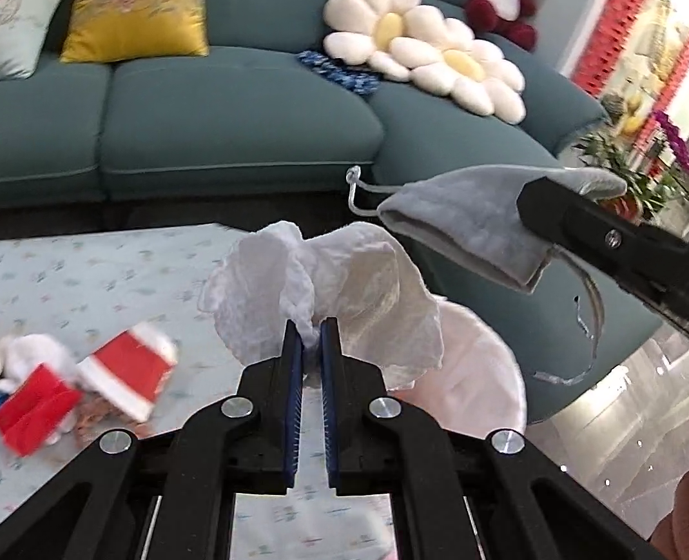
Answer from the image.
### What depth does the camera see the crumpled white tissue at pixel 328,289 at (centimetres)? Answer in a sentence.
Relative to the camera, the crumpled white tissue at pixel 328,289 sits at a depth of 12 cm.

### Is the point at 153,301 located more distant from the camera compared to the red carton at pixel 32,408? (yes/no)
Yes.

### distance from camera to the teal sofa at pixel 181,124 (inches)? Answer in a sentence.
In this image, the depth of the teal sofa at pixel 181,124 is roughly 30 in.

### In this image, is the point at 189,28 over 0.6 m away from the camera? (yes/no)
Yes.

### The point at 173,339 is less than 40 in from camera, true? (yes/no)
Yes.

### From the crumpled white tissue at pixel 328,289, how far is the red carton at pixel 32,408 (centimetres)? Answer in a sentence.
The segment joining the crumpled white tissue at pixel 328,289 and the red carton at pixel 32,408 has a length of 35 cm.

